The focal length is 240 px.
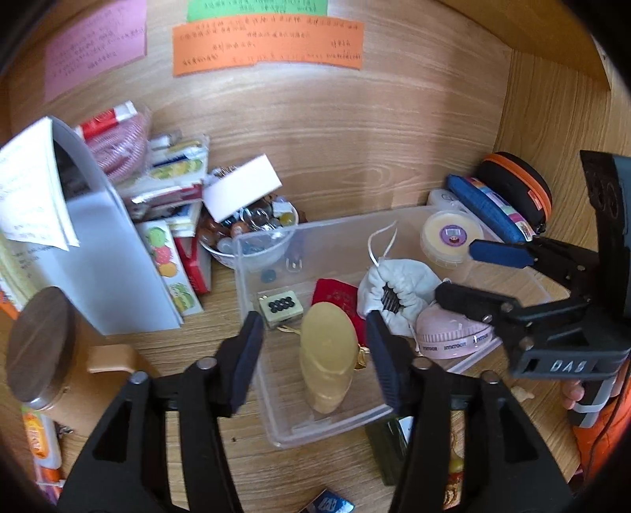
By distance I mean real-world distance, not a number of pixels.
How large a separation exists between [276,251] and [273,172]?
0.074 metres

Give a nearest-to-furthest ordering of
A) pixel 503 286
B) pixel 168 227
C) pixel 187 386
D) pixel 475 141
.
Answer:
pixel 187 386 → pixel 168 227 → pixel 503 286 → pixel 475 141

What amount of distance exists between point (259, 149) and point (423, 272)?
0.218 m

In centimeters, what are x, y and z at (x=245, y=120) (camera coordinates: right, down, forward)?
(-7.7, -14.7, 22.8)

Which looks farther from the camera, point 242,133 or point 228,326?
point 242,133

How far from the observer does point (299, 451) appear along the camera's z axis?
13.6 centimetres

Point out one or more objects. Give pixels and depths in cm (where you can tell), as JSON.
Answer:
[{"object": "clear plastic bin", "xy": [256, 379]}, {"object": "white box", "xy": [241, 191], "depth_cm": 20.7}, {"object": "small combination lock", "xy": [280, 308], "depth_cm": 20.8}, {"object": "white drawstring pouch", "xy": [397, 293], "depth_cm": 19.0}, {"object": "white folder", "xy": [98, 253]}, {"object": "dark-lidded jar", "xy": [40, 347]}]

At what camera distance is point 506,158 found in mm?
290

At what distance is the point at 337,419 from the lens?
0.156m

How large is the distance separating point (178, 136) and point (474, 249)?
29.6cm

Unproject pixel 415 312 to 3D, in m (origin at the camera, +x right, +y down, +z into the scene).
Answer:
(0.082, 0.046, 0.182)

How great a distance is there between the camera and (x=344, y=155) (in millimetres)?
294

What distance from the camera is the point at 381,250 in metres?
0.244

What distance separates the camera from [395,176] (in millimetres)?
341

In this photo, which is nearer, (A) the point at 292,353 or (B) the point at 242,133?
(A) the point at 292,353

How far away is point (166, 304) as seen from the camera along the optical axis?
0.622ft

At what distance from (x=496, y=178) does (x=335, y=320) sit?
394mm

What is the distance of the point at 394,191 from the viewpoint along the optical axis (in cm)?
35.7
